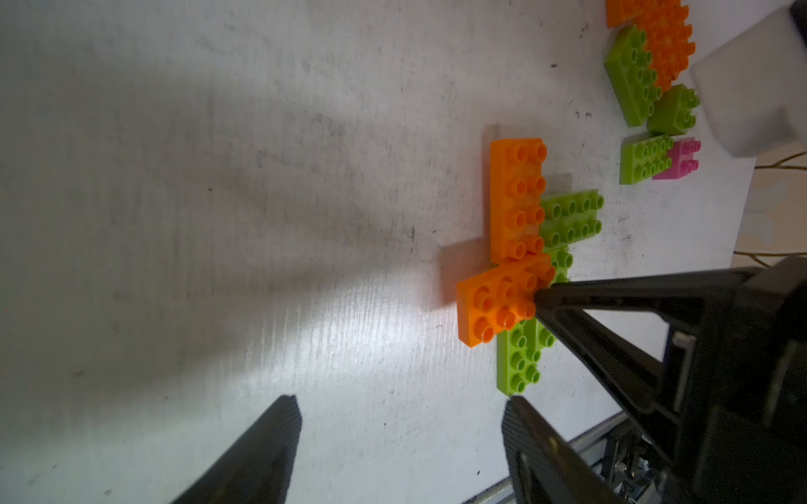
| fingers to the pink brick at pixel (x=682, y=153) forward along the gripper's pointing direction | 8 in |
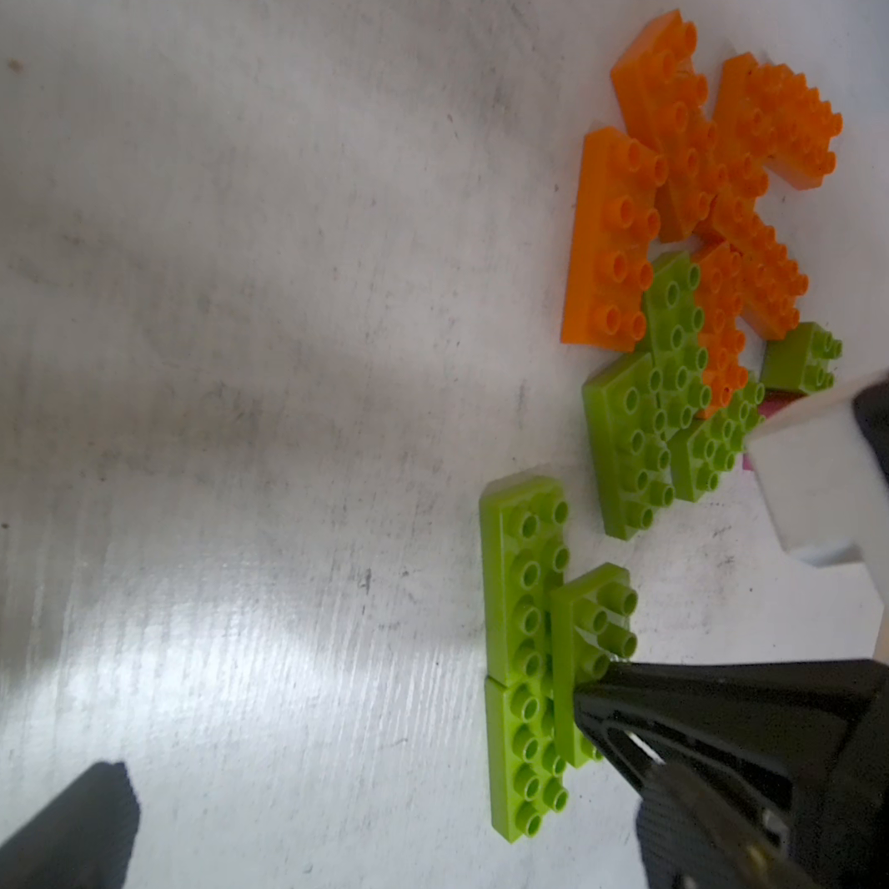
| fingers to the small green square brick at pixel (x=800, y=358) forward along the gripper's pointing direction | 8 in |
